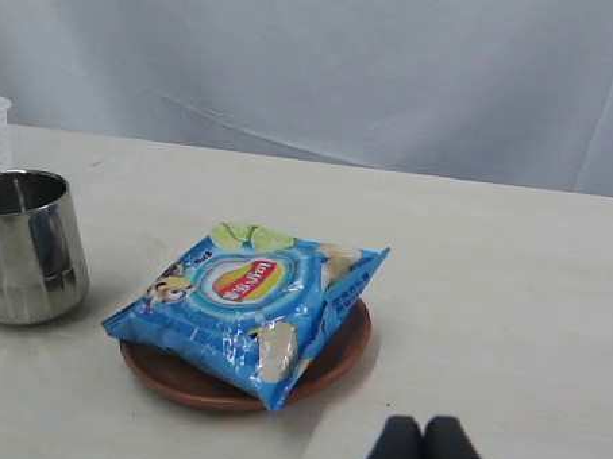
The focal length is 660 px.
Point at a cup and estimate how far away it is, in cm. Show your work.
Pixel: (26, 246)
Edges: (32, 170), (32, 324)
Size in the image = 324 - 170 = 154 px
Physical size: about 10.4 cm
Depth = focal length * physical size / size in the image = 660 * 10.4 / 154 = 44.6 cm
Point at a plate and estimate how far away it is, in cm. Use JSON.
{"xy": [177, 380], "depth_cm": 39.1}
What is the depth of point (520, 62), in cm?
83.9
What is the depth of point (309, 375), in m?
0.400
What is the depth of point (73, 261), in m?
0.442
